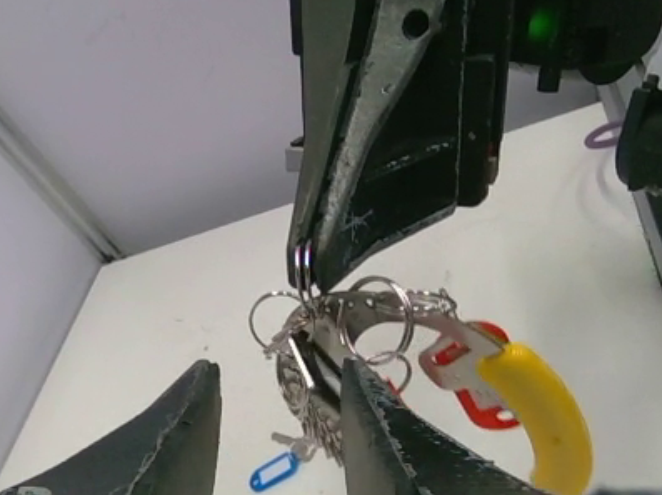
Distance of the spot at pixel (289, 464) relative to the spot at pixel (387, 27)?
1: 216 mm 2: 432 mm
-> 2
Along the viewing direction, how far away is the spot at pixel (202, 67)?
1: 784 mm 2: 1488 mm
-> 1
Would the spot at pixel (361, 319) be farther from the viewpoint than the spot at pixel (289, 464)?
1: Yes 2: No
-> 2
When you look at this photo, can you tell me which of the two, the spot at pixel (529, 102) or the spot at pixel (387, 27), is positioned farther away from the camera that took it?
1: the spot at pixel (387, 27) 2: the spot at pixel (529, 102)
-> 2
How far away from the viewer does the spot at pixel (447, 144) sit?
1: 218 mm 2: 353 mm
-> 1
